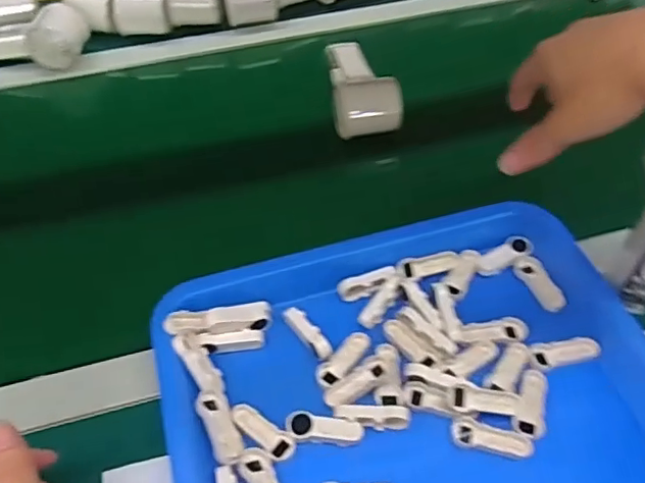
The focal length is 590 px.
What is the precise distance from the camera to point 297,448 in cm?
39.0

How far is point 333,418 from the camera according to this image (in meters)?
0.395

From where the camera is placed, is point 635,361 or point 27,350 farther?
point 27,350

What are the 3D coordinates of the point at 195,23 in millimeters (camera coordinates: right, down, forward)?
(-163, -280, 756)

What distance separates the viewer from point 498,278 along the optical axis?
481mm

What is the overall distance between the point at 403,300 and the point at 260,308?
0.112 m

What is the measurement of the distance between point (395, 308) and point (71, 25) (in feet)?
1.722

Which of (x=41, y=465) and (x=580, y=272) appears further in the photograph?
(x=580, y=272)

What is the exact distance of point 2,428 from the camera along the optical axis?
0.321 m

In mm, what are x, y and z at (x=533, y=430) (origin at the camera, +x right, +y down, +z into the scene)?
(143, 128, 399)

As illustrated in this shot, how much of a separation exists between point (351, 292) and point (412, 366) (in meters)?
0.078

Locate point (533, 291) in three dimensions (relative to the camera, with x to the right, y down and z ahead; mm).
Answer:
(168, 40, 470)

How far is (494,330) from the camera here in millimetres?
443

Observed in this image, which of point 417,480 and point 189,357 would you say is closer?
point 417,480

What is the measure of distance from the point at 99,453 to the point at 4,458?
0.112 m

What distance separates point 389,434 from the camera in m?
0.395

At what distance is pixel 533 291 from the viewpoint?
47.0 cm

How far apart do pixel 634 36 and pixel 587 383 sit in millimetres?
231

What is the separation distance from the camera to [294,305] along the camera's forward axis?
1.503 ft

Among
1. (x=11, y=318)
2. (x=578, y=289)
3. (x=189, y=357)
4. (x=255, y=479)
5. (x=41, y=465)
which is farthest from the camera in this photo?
(x=11, y=318)

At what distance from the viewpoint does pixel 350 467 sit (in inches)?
15.10

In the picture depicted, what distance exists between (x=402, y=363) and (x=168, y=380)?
0.540 feet

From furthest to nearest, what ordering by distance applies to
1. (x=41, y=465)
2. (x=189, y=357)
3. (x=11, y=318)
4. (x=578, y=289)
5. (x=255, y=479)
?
1. (x=11, y=318)
2. (x=578, y=289)
3. (x=189, y=357)
4. (x=255, y=479)
5. (x=41, y=465)
